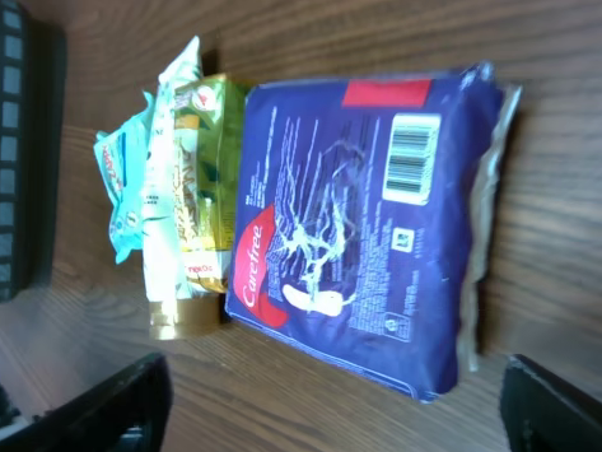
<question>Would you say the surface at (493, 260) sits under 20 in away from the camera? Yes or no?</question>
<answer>Yes.</answer>
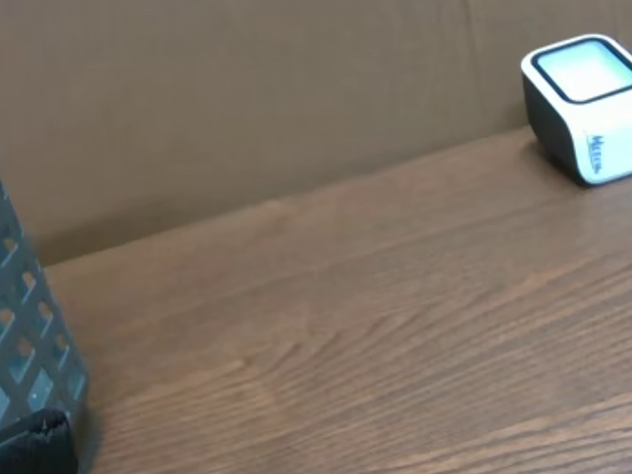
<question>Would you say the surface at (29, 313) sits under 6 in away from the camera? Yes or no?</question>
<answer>No.</answer>
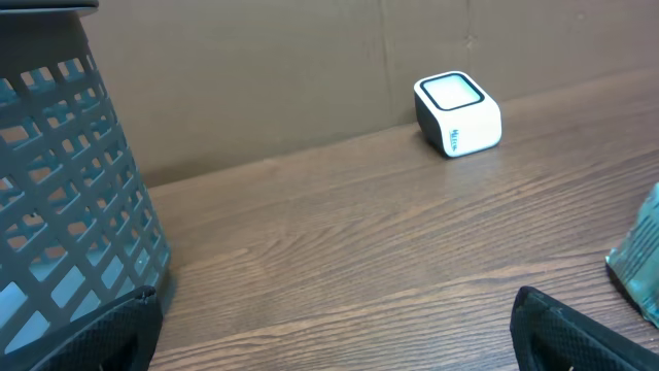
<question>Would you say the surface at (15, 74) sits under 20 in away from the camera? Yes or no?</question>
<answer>Yes.</answer>
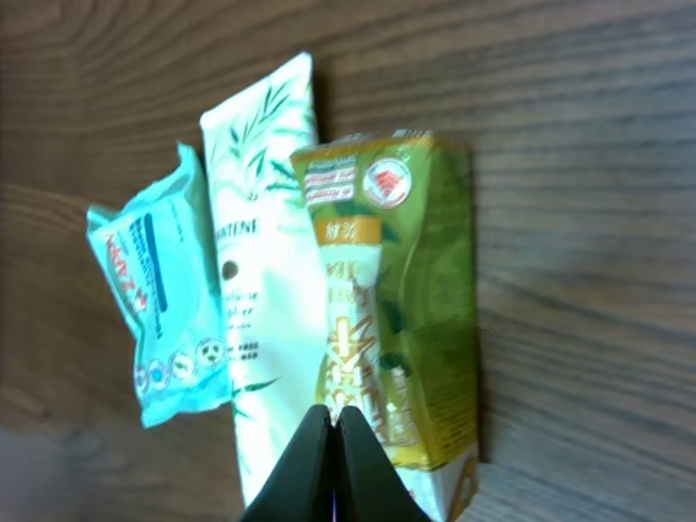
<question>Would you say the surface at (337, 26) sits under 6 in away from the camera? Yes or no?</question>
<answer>No.</answer>
